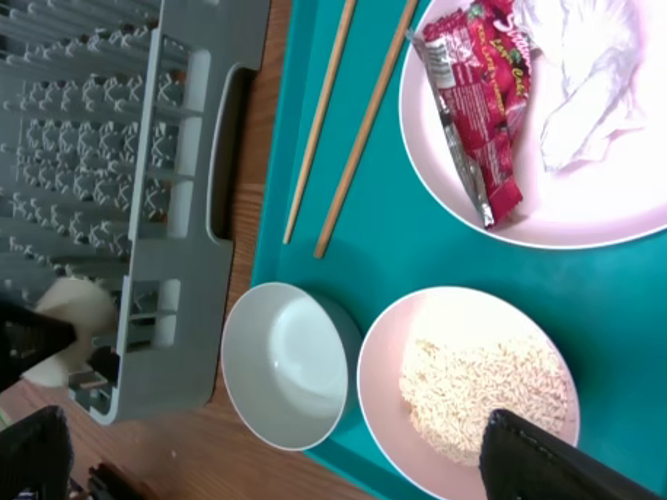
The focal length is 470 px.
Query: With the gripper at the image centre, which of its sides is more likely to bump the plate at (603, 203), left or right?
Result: right
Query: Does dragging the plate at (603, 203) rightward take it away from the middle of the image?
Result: yes
